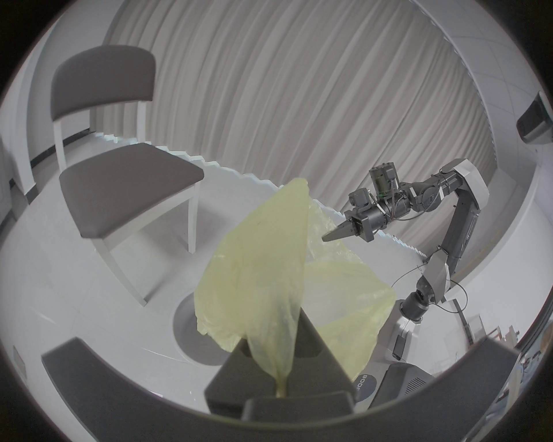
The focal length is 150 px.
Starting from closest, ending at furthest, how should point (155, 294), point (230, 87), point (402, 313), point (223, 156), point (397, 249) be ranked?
point (402, 313)
point (155, 294)
point (230, 87)
point (223, 156)
point (397, 249)

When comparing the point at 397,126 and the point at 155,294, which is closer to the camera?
the point at 155,294

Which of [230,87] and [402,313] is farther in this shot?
[230,87]

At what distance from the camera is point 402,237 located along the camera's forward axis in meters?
2.035

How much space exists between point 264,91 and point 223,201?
989 millimetres

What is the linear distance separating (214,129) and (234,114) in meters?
0.227

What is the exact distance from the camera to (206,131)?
119.6 cm

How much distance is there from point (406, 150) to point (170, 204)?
6.693 feet

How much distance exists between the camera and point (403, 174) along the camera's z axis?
1.371m

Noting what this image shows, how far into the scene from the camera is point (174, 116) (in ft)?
3.419

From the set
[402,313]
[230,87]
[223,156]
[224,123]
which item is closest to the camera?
[402,313]

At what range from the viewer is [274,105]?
3.573ft

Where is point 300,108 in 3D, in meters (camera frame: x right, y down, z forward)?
(0.206, -0.989, 1.100)

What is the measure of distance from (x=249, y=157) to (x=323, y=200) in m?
0.939

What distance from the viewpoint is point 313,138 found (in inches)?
49.22

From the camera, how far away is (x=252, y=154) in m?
1.349

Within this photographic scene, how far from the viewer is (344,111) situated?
3.545ft

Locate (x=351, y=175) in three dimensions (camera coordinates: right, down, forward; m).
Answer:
(0.796, -0.496, 1.458)

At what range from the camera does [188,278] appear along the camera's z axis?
58.0 centimetres

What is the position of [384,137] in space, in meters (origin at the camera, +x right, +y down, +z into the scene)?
(1.077, -0.848, 1.166)

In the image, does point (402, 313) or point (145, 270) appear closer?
point (402, 313)

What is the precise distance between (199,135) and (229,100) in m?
0.434

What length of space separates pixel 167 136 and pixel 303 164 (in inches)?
56.39
